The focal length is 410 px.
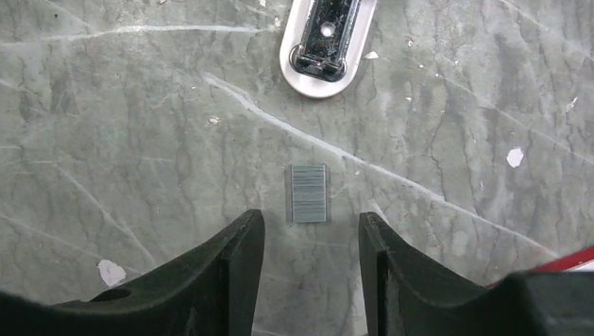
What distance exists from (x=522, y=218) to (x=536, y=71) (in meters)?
0.058

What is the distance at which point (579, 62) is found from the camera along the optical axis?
14.9 centimetres

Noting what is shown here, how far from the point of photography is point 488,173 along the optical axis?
15.4 cm

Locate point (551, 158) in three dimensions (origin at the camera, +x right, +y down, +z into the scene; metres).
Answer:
(0.100, -0.004, 0.154)

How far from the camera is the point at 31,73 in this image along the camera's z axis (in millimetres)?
147

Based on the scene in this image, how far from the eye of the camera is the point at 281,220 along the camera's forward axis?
0.155 m

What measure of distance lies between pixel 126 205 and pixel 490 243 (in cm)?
14.0

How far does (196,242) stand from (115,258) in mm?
30

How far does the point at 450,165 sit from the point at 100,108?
0.130 metres

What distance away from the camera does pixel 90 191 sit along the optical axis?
153mm

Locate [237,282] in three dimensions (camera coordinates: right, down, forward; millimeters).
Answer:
(-15, 29, 106)

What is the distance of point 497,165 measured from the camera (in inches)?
6.06

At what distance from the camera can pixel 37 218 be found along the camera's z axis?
0.154 meters

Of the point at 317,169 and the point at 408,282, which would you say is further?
the point at 317,169

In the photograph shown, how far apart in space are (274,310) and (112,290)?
89 millimetres

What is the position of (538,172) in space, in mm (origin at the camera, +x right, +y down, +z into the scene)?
(95, 2, 154)

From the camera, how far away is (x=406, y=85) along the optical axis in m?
0.149

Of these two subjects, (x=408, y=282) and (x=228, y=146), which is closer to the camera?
(x=408, y=282)

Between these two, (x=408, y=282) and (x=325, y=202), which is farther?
(x=325, y=202)

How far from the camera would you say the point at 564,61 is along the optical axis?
5.87 inches

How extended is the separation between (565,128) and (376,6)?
88 mm
